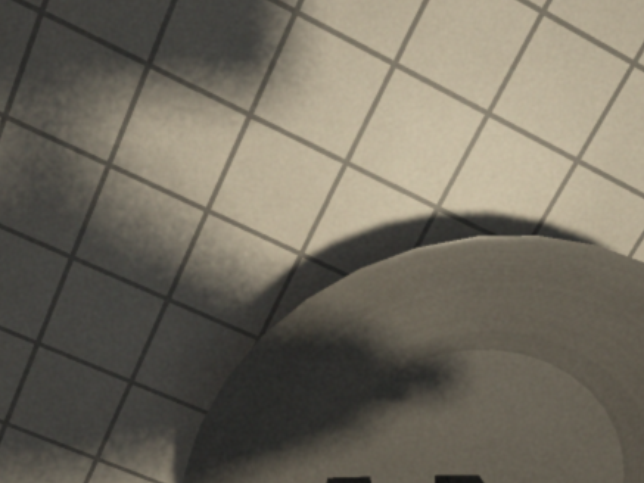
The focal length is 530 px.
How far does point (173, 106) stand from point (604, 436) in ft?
0.451

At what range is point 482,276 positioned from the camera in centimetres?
11.6

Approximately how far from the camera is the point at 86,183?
0.127m

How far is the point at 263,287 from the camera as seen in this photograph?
0.133m

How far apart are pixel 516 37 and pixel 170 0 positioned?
0.078 metres

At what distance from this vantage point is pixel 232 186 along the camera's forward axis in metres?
0.127

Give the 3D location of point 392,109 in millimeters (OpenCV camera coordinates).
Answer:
(16, -31, 123)

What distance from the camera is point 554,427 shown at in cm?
13.8

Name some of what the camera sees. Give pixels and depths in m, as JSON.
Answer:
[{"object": "plate", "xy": [472, 390], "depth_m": 0.135}]

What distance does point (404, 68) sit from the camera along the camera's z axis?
0.397ft

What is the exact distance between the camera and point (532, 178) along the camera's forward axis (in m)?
0.127

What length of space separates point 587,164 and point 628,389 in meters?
0.057

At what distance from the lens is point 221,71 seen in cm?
12.1

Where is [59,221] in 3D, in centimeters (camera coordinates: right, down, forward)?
(-6.3, -0.5, 12.9)
